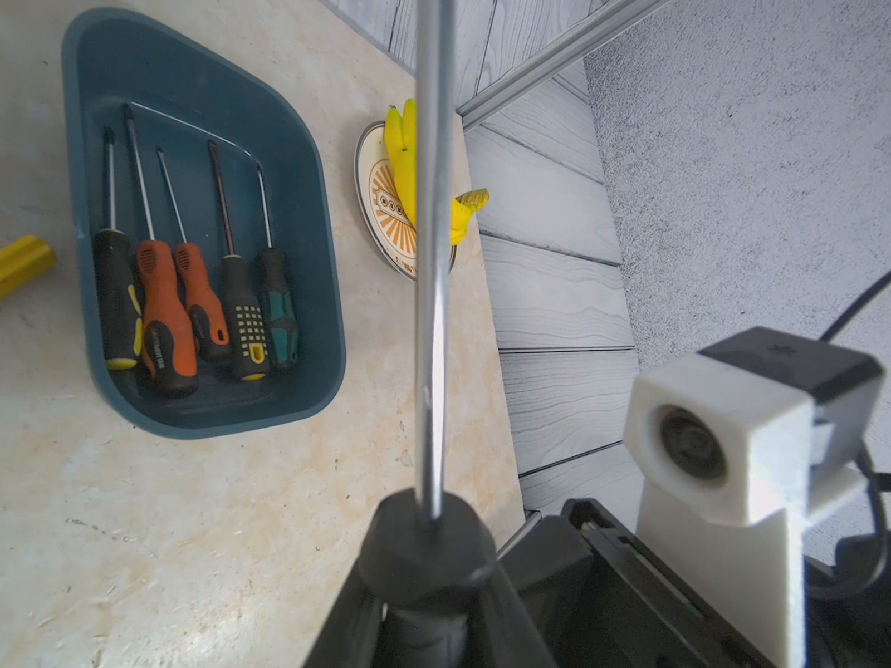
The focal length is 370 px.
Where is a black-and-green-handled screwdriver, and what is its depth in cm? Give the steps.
Position in the image: (282, 325)
Endpoints: (257, 166), (288, 369)
Span in the image = sqrt((288 - 257)**2 + (369 - 166)**2) = 205 px
Real span ~ 17.6 cm
Depth = focal length * real span / span in the image = 370 * 17.6 / 205 = 31.8 cm
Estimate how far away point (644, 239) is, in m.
0.602
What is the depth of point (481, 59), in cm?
63.4
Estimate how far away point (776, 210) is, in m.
0.508
